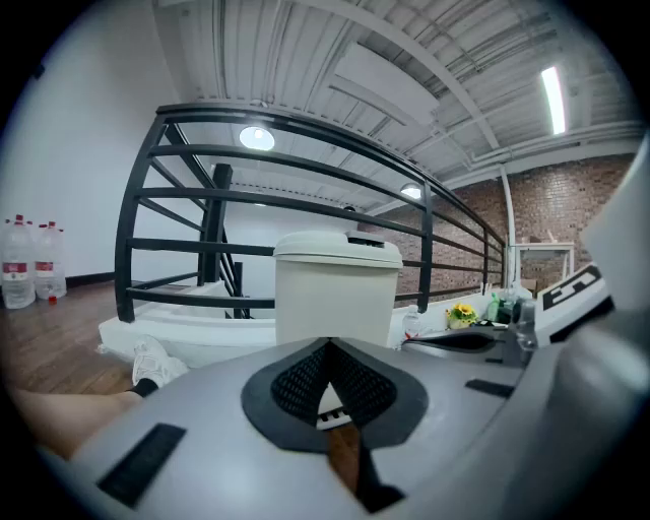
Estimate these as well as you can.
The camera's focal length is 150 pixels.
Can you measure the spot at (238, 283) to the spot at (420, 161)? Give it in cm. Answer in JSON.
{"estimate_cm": 451.5}
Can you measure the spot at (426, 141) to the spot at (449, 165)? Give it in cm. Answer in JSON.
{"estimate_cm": 98.2}
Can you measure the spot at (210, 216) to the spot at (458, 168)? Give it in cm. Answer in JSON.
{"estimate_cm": 463.7}
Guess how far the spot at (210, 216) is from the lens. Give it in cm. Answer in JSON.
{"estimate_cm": 119.5}
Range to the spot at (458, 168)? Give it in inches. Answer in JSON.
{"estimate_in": 99.8}
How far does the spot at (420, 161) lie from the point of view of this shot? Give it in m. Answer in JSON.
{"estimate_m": 2.679}
